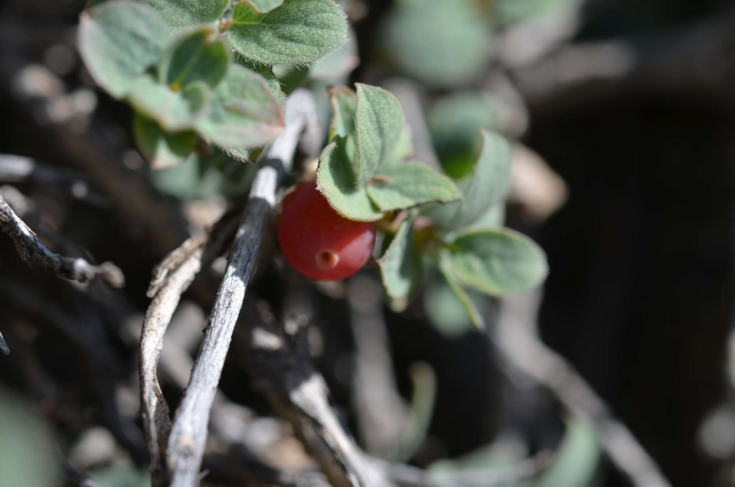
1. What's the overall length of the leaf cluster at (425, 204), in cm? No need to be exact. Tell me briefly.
Roughly 2 cm.
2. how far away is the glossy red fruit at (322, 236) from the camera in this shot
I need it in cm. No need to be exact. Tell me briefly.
Maybe 6 cm.
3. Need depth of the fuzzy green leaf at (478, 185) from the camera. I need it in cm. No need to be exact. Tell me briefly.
Roughly 7 cm from the viewpoint.
